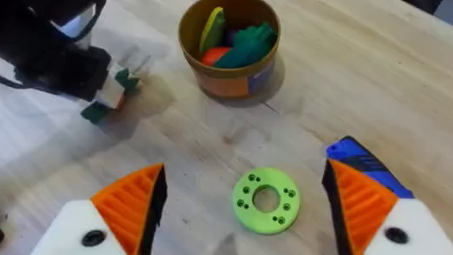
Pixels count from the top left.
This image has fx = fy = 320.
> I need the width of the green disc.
Around 8.8 cm
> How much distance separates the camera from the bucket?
Around 43.2 cm
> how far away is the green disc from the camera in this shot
Around 40.8 cm
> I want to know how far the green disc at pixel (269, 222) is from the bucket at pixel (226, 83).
Around 19.6 cm
